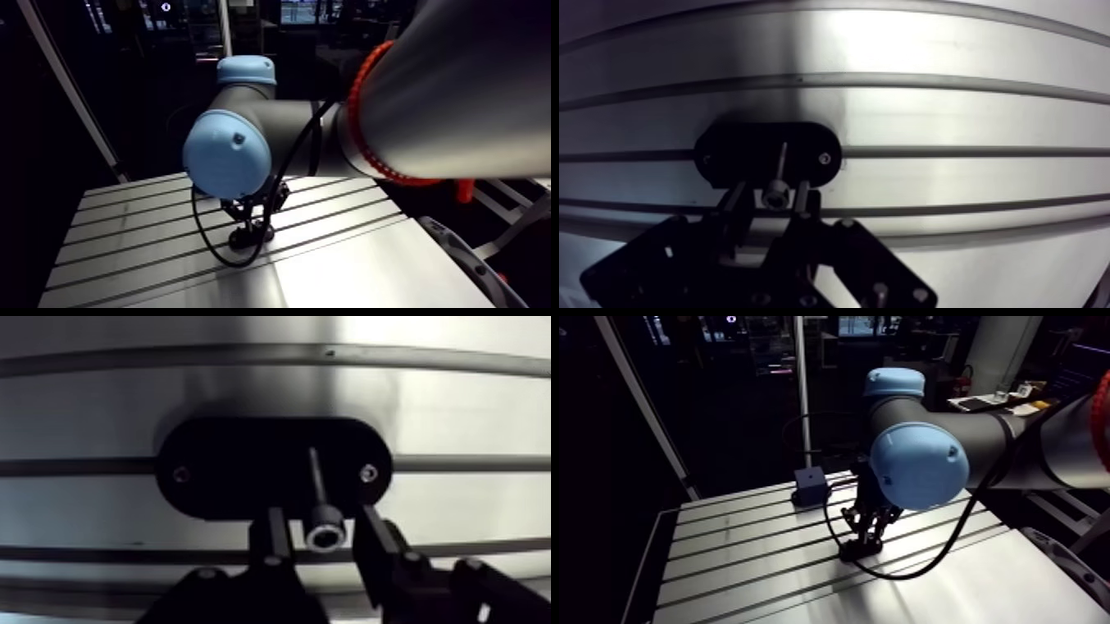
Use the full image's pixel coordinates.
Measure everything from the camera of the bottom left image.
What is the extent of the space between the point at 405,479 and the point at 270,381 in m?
0.080

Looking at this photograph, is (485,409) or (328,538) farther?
(485,409)

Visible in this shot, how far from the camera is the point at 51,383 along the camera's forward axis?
19.5cm

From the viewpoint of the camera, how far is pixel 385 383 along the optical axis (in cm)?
20.6

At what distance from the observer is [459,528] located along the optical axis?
239 mm

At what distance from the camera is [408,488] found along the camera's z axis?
0.748 ft

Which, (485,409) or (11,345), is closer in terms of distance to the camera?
(11,345)

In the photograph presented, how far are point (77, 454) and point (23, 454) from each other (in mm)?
28

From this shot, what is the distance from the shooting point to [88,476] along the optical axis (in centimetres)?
21.5

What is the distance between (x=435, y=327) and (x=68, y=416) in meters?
0.167

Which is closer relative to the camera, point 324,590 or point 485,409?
point 485,409

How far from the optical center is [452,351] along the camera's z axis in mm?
204

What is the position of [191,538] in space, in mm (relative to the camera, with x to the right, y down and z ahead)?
(-40, 33, 231)

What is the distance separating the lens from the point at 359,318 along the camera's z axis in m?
0.194

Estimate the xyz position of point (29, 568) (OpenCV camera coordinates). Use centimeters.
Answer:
(-13.3, 5.4, 23.5)

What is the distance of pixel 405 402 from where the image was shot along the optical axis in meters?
0.210

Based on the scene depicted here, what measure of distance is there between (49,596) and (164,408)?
0.418 ft

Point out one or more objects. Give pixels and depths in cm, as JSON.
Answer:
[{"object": "black oval holder", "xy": [208, 472], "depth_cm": 20.7}, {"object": "worktop", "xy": [485, 402], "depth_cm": 21.2}]
